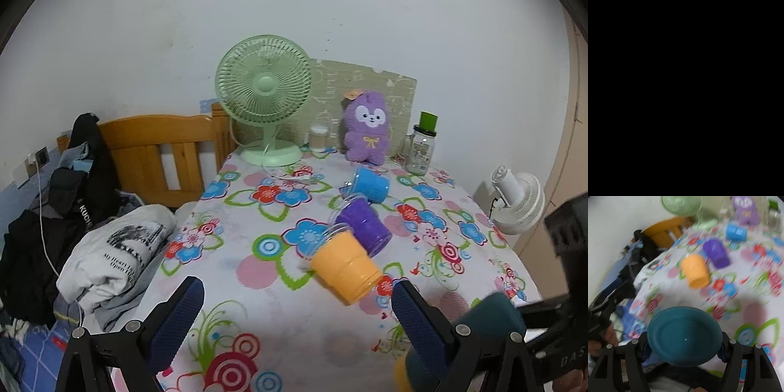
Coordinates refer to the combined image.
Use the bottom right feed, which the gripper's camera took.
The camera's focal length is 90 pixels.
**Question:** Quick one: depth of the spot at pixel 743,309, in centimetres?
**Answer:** 17.0 centimetres

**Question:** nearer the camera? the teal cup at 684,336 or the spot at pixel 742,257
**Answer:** the teal cup at 684,336

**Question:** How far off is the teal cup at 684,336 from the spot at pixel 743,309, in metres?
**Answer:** 0.156 metres

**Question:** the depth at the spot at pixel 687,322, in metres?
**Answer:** 0.077 metres

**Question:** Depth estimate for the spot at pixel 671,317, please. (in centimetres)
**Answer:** 7.7 centimetres

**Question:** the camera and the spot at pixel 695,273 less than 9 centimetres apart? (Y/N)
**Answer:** N

